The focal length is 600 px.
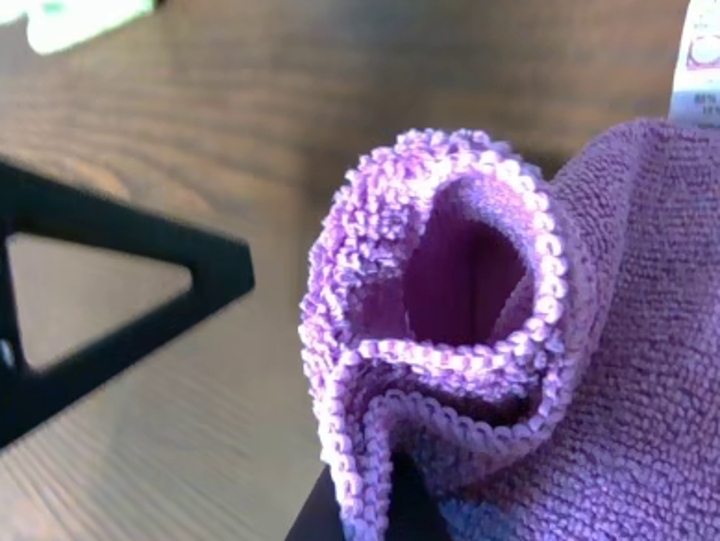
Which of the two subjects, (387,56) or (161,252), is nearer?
(161,252)

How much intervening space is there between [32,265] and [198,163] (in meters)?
0.168

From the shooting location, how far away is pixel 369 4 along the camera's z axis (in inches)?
9.48

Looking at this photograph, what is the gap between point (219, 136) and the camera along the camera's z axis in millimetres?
287

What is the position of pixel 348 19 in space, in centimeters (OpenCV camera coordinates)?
(-0.4, -10.3, 24.7)

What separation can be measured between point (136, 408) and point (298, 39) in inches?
7.42

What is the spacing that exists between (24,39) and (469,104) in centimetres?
40.4

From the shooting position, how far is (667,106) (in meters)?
0.165

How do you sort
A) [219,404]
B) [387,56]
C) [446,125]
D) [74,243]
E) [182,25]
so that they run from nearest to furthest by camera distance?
1. [74,243]
2. [446,125]
3. [387,56]
4. [219,404]
5. [182,25]

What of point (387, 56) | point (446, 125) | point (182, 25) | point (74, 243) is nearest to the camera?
point (74, 243)

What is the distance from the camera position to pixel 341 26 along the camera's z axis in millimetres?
248

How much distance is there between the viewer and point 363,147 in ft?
0.754

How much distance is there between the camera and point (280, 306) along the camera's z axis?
0.794 ft

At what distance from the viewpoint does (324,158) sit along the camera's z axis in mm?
242

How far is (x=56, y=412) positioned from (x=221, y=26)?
228 mm

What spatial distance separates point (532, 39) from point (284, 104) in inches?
4.40

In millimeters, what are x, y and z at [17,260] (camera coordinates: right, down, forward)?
(-228, -7, 401)

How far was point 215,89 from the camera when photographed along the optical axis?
29.5cm

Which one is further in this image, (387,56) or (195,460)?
(195,460)

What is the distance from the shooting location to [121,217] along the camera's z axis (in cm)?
14.7

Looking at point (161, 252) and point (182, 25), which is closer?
point (161, 252)

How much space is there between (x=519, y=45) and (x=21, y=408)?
175 mm

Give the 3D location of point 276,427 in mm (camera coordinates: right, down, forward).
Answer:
(-32, 61, 232)
